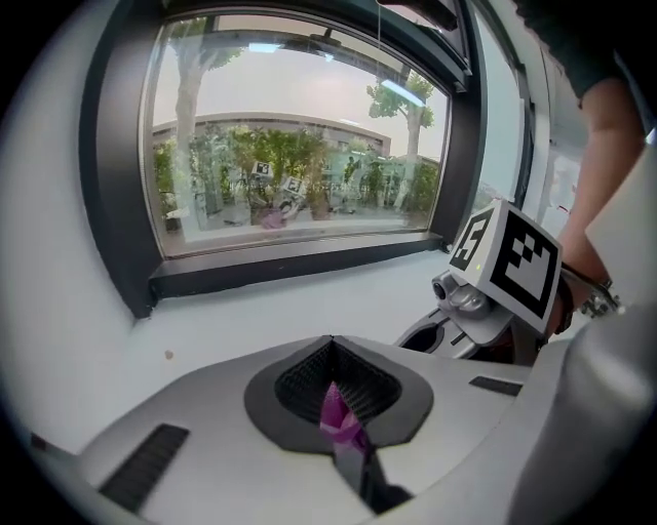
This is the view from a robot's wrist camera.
Distance of the surface at column 409, row 160 relative to the sill at column 307, row 307? Round it.
=> 52 centimeters.
What's the z-distance of the sill at column 307, row 307 from the camera? Round it.
=> 27 centimeters.
If you stretched a string from the surface at column 462, row 323 straight to the surface at column 438, row 310, how long would it be? Round it.
=> 5 centimeters.
